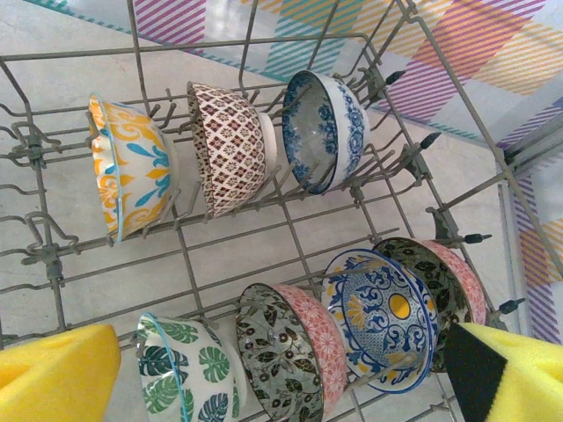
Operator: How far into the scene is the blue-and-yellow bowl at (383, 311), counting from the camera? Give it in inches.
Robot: 11.7 inches
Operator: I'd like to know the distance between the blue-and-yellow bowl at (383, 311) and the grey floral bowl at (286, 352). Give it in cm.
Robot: 9.6 centimeters
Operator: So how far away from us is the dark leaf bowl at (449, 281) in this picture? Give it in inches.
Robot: 10.2 inches
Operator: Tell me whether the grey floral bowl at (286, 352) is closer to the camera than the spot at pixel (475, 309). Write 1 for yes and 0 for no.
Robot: 0
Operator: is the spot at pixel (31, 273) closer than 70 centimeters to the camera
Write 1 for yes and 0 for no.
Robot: 1
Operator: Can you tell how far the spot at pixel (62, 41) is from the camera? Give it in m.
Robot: 0.416 meters
